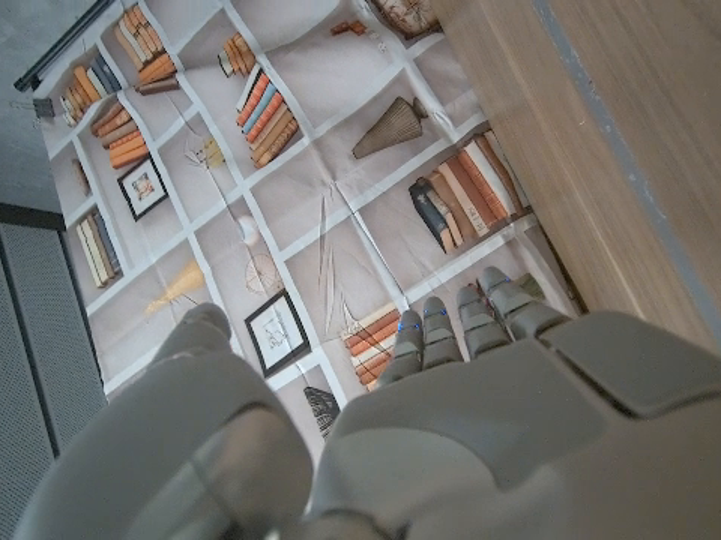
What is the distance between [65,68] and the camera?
874 mm

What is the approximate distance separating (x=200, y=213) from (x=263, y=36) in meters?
0.34

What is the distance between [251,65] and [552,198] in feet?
1.89

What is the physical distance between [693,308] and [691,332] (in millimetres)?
26

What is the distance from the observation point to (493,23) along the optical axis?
348 mm

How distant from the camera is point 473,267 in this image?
482mm

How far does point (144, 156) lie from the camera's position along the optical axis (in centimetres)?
74.9

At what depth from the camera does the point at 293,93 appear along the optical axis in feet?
2.09

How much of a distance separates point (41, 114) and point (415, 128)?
91.8 cm

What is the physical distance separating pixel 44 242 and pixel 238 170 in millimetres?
1212

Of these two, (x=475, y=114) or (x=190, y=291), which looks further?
(x=190, y=291)

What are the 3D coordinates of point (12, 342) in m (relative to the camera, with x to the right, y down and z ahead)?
(-1.156, 0.226, 1.229)

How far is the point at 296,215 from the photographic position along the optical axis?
1.986 feet

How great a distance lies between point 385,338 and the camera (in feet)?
1.70

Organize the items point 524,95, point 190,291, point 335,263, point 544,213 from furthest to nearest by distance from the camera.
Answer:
point 190,291 → point 335,263 → point 544,213 → point 524,95

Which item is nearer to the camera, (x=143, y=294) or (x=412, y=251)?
(x=412, y=251)

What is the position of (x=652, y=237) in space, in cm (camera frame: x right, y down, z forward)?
(21.9, -2.2, 23.2)

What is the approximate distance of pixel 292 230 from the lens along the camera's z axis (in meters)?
0.60

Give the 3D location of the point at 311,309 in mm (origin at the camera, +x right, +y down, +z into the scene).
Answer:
(-80, 62, 569)

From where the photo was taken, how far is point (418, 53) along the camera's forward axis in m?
0.56

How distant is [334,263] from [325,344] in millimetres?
124

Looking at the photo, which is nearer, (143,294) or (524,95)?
(524,95)

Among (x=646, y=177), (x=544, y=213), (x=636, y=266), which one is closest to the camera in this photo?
(x=646, y=177)
